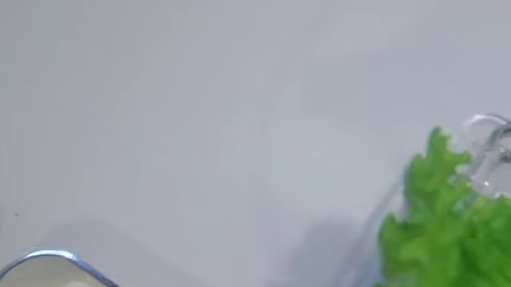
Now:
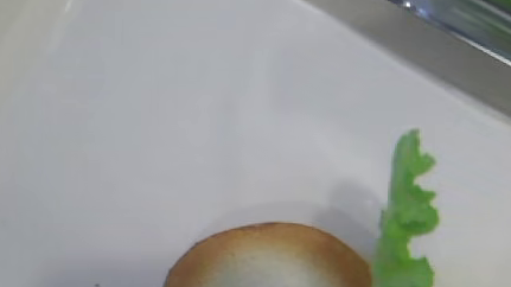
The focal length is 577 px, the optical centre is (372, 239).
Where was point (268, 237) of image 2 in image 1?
out of view
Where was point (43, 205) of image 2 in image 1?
out of view
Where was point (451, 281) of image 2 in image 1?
out of view
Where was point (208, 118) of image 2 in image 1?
out of view
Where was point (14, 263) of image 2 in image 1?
out of view
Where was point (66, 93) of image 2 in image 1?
out of view
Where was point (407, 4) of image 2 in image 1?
out of view
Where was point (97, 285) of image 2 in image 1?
out of view
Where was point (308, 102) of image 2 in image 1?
out of view
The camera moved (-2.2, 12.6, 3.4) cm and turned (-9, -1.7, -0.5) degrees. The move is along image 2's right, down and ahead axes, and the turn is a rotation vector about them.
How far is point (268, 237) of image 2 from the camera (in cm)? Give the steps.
Same point in image 1: out of view, so can't triangulate
Estimated depth ≈ 21.4 cm
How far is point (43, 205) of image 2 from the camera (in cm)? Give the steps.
Same point in image 1: out of view, so can't triangulate
Estimated depth ≈ 25.0 cm
